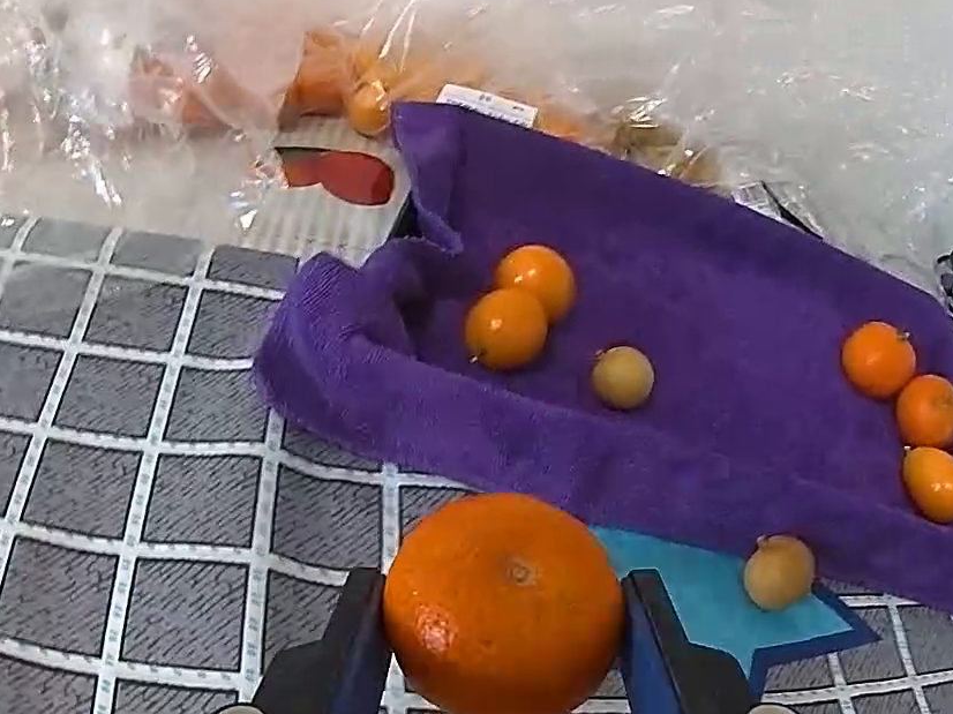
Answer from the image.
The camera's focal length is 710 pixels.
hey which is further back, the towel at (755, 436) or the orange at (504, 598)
The towel.
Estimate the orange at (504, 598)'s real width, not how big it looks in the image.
3.8 centimeters.
